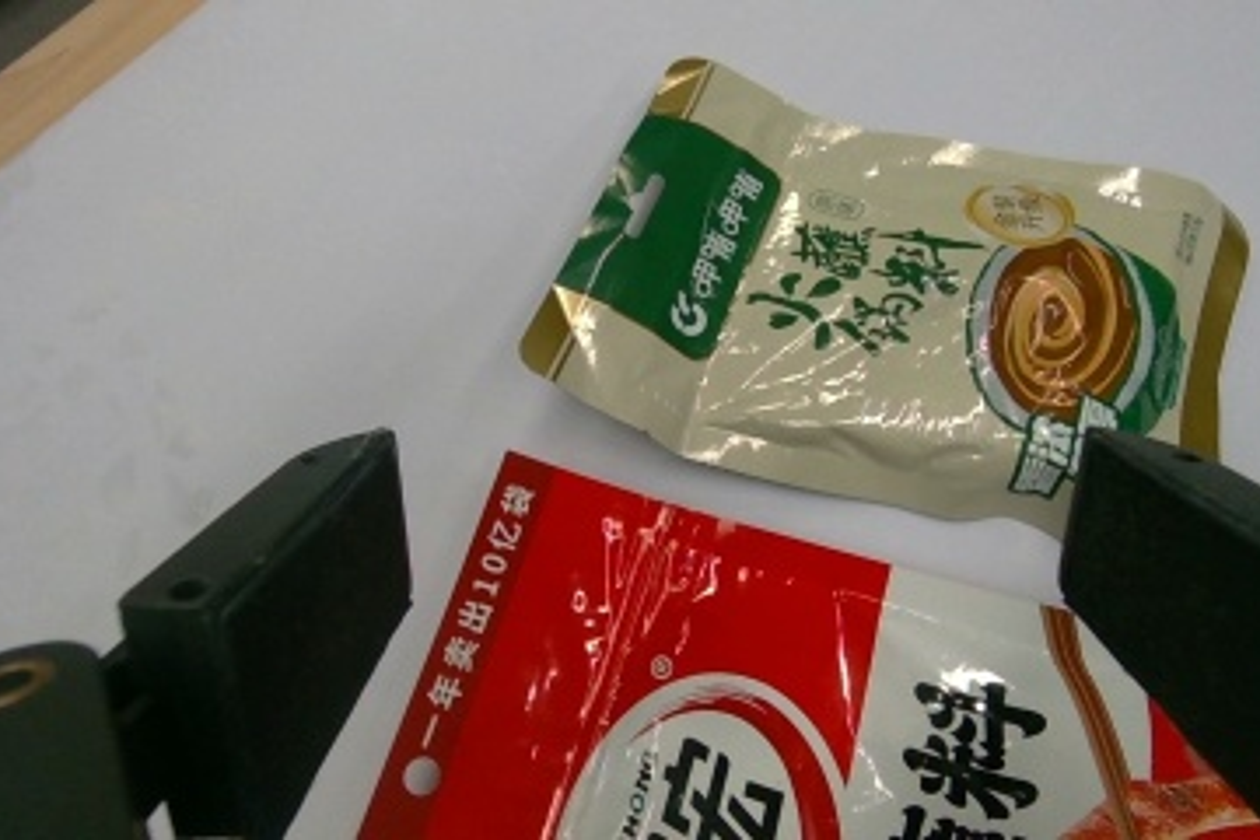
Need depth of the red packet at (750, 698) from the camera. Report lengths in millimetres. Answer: 180 mm
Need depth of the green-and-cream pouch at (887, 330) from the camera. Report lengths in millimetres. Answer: 207 mm
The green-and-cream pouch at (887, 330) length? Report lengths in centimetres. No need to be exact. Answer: 18 cm
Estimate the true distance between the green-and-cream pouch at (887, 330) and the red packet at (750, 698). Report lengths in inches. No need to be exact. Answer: 4 in
